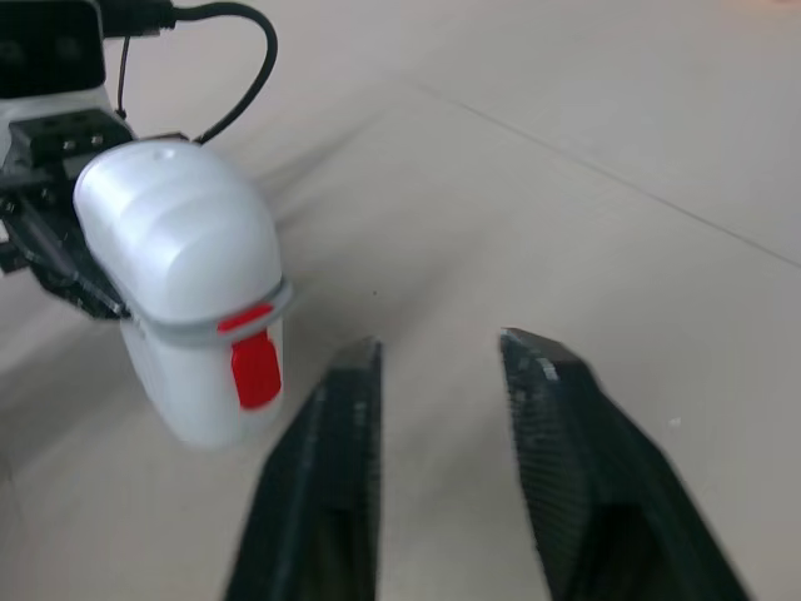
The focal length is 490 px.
<question>How about the red latch @ (255, 367), does it exceed 33 mm across? Write 1 for yes and 0 for no.</question>
<answer>0</answer>
<question>Quick one: depth of the red latch @ (255, 367) in mm? No need to be exact. Leave out the unit.</question>
<answer>142</answer>
